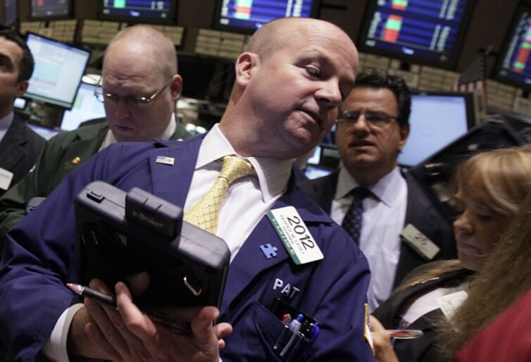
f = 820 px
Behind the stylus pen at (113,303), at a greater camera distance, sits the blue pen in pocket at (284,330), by seventeen centimetres.
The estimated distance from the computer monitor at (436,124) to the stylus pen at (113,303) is one hundred sixty-six centimetres.
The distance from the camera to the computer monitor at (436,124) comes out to two hundred forty-five centimetres.
